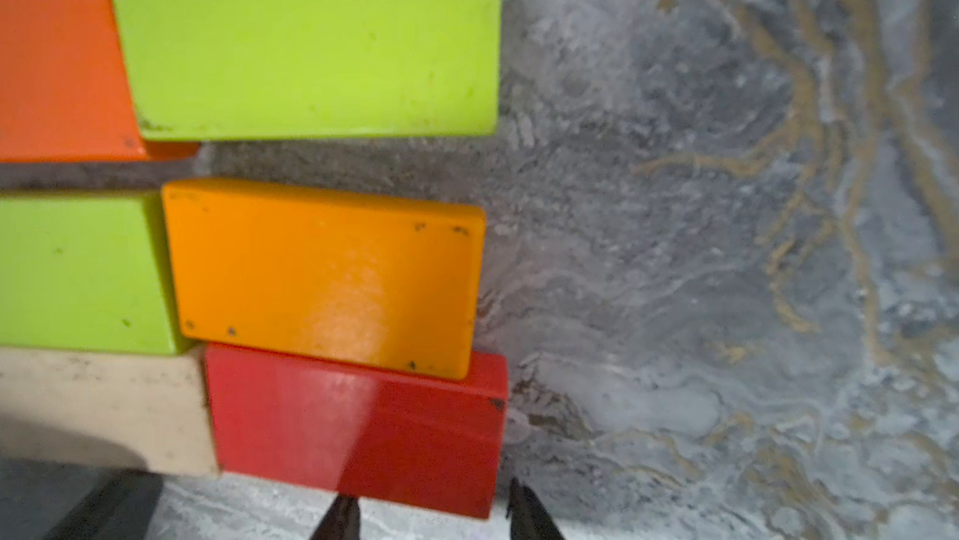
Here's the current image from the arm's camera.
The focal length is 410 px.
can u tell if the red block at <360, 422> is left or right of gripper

left

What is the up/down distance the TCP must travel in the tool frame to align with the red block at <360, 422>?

3.0 cm up

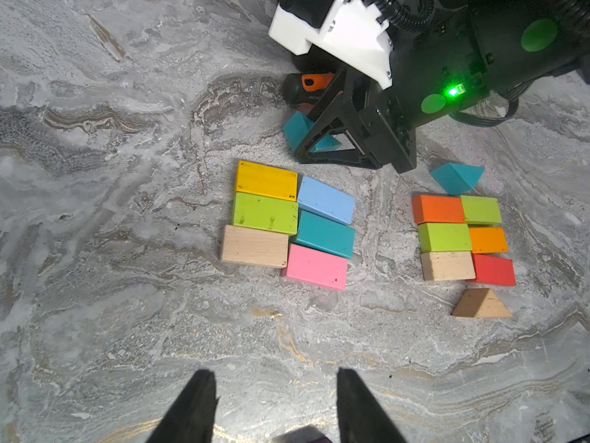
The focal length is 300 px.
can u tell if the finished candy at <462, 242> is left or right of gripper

right

